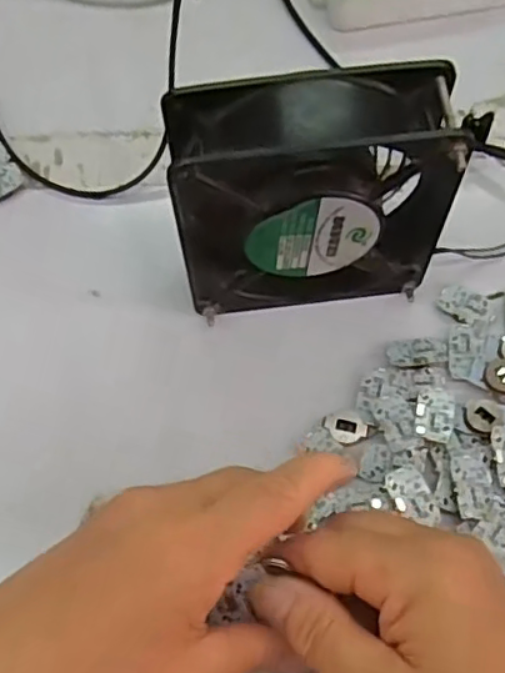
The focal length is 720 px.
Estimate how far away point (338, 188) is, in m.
0.306
